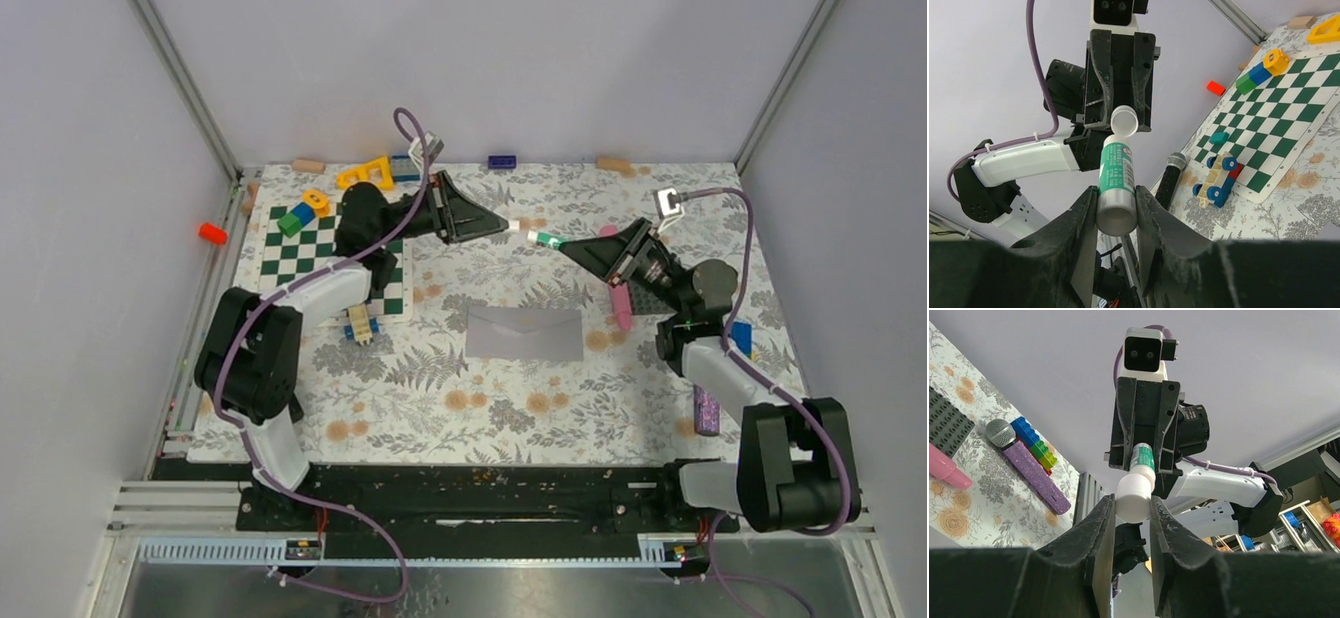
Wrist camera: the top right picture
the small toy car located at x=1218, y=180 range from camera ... 21 inches
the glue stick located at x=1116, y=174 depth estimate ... 6 inches
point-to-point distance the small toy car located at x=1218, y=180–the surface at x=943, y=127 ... 29 inches
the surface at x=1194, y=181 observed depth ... 27 inches
